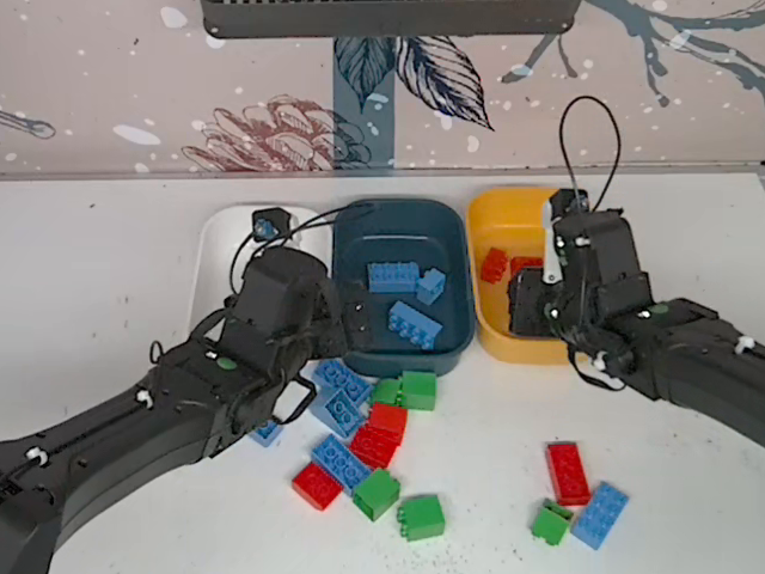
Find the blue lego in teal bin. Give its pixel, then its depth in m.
(387, 274), 1.098 m
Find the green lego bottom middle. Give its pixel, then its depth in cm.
(379, 490), 90.6 cm
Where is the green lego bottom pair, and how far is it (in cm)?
(421, 514), 89.4 cm
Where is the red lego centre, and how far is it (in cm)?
(377, 441), 95.0 cm
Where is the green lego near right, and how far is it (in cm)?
(550, 521), 88.2 cm
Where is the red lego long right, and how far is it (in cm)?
(571, 487), 91.4 cm
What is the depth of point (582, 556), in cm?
88.9
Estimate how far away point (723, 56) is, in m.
1.15
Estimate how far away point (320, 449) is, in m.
0.95
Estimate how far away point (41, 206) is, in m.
1.22
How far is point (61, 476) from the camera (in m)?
0.50
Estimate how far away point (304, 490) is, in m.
0.92
